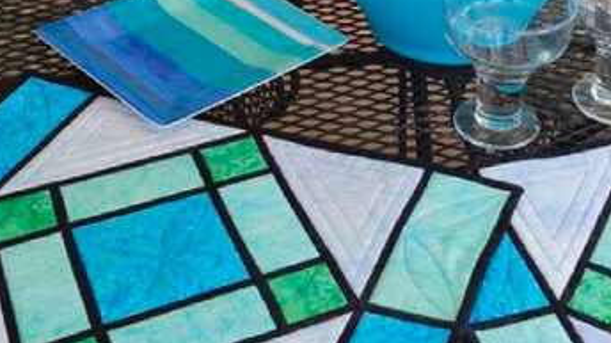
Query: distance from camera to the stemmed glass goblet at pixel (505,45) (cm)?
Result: Approx. 112.5 centimetres.
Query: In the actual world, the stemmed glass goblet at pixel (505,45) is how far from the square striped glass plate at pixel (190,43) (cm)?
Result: Approx. 27.7 centimetres.
